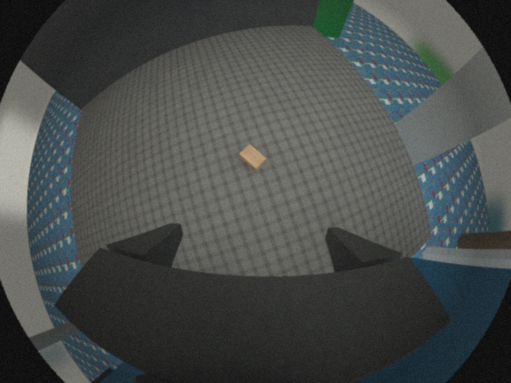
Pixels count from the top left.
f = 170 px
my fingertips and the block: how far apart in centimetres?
approximately 24.9 centimetres

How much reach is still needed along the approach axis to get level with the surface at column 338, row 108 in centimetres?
approximately 36.4 centimetres

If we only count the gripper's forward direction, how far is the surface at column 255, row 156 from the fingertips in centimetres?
approximately 25.0 centimetres

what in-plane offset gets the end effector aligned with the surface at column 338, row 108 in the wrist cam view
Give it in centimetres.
22.4 centimetres to the right, then 12.3 centimetres up

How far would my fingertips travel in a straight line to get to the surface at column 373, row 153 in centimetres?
approximately 42.8 centimetres

